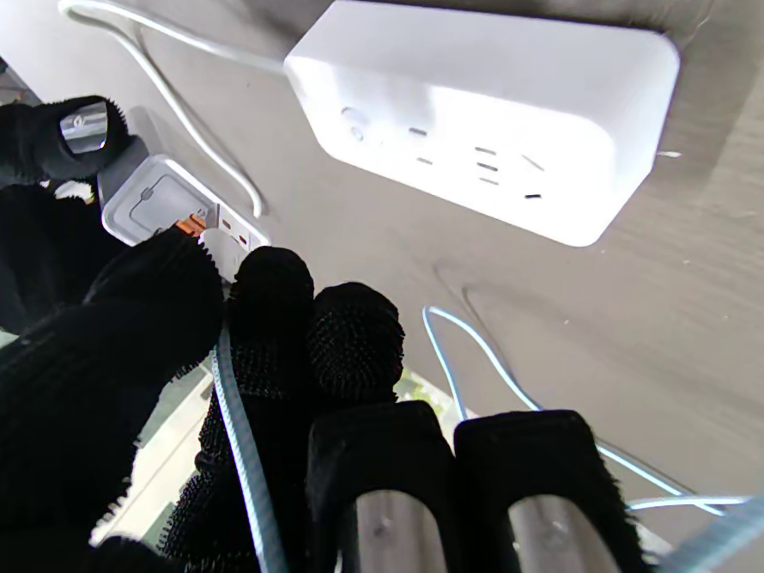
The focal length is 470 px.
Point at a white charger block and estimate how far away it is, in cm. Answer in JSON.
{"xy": [494, 109], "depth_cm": 11.4}
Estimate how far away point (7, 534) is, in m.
0.05
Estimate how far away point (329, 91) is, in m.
0.16
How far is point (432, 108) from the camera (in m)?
0.13
